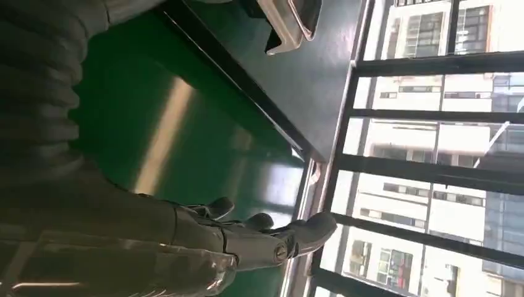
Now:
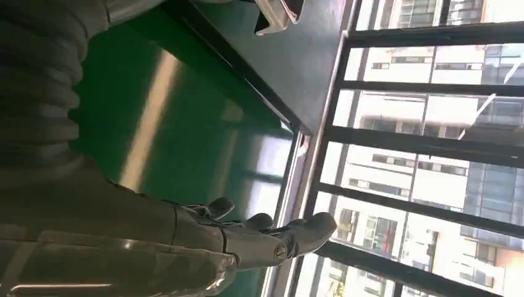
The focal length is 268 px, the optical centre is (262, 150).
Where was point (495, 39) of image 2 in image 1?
[505, 68]
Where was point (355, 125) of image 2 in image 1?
[365, 154]
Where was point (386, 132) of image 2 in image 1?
[397, 160]
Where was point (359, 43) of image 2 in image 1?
[367, 72]
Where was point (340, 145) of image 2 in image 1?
[351, 174]
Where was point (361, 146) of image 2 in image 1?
[371, 175]
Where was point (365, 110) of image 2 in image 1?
[375, 138]
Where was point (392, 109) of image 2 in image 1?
[402, 138]
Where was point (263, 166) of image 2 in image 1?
[273, 194]
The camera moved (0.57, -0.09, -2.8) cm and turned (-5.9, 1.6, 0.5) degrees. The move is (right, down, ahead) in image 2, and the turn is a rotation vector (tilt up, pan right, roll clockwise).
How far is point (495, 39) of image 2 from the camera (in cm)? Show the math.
Same point in image 1: (505, 68)
Lens distortion: small
With the camera's turn undone = (505, 68) rotated by (5.9, -1.6, -0.5) degrees = (500, 37)
Disparity in x = 500 − 495 = 5 px, too small to triangulate
Depth by eye ≈ 263.8 cm
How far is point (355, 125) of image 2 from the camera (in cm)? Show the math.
Same point in image 1: (365, 154)
Lens distortion: small
With the camera's turn undone = (365, 154) rotated by (5.9, -1.6, -0.5) degrees = (357, 126)
Disparity in x = 357 − 355 = 2 px, too small to triangulate
Depth by eye ≈ 309.6 cm
